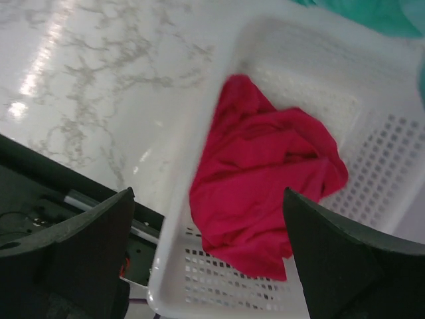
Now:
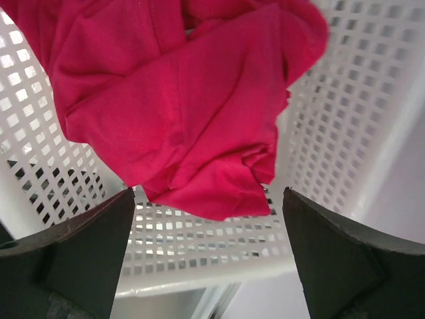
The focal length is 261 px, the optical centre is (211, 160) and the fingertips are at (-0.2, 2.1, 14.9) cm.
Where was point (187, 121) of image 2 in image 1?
[267, 204]
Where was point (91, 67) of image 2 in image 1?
[230, 160]
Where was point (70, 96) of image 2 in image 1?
[211, 172]
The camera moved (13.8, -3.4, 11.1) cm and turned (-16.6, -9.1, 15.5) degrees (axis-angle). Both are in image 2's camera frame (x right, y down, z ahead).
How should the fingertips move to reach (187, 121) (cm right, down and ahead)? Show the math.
Match in image 1: (267, 204)
Lens distortion: small
Without the rotation = (267, 204) rotated by (16.6, 9.1, -15.5) degrees = (312, 106)
Disparity in x = 312 − 187 = 125 px
Pixels from centre = 312 − 211 = 101 px
Depth = (focal length × move right − pixels from centre × move ahead) / disparity = (261 × 13.8 − 101 × 11.1) / 125 = (3601.8 − 1121.1) / 125 = 2480.7 / 125 = 19.8 cm
Right of the camera = (x − centre x) × depth / focal length = (187 − 211) × 19.8 / 261 = -1.8 cm
Down from the camera = (y − centre y) × depth / focal length = (121 − 160) × 19.8 / 261 = -3.0 cm
From the fingertips = (right, down, depth) − fingertips = (-1.8, -3.0, 19.8) − (-0.2, 2.1, 14.9) = (-1.6, -5.1, 4.9) cm
Is that point where the fingertips would close? no
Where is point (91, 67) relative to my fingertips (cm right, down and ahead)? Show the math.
Match in image 1: (230, 160)
Lens distortion: small
Without the rotation = (230, 160) rotated by (16.6, 9.1, -15.5) degrees = (263, 71)
Disparity in x = 263 − 91 = 172 px
Pixels from centre = 263 − 211 = 52 px
Depth = (focal length × move right − pixels from centre × move ahead) / disparity = (261 × 13.8 − 52 × 11.1) / 172 = (3601.8 − 577.2) / 172 = 3024.6 / 172 = 17.6 cm
Right of the camera = (x − centre x) × depth / focal length = (91 − 211) × 17.6 / 261 = -8.1 cm
Down from the camera = (y − centre y) × depth / focal length = (67 − 160) × 17.6 / 261 = -6.3 cm
From the fingertips = (right, down, depth) − fingertips = (-8.1, -6.3, 17.6) − (-0.2, 2.1, 14.9) = (-7.9, -8.4, 2.7) cm
Is that point where the fingertips would close? no
